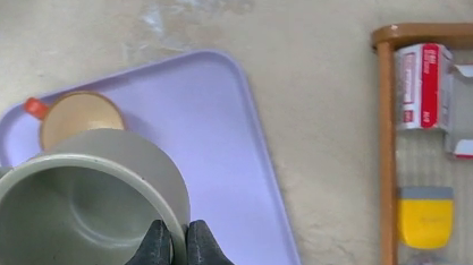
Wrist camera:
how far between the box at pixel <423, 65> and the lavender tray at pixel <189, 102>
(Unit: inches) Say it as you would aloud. eight inches
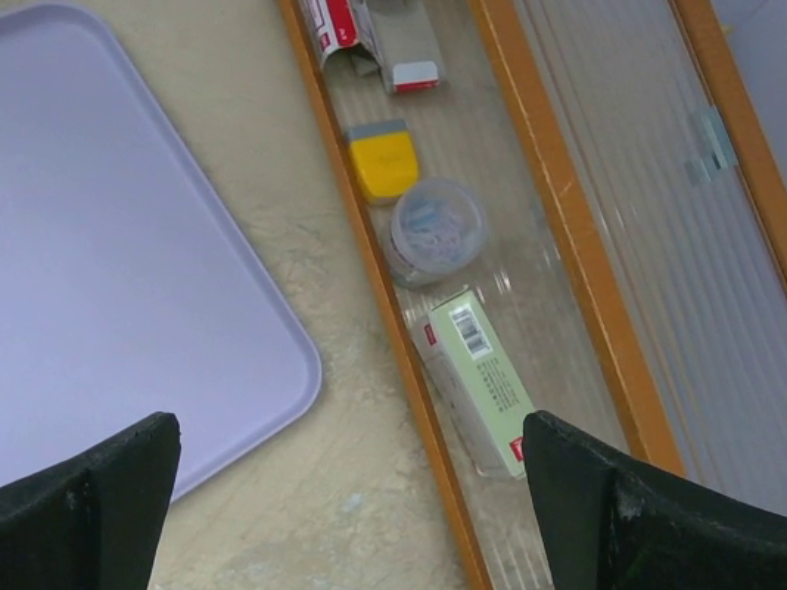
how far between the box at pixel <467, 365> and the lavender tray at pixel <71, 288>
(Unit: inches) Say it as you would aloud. nine inches
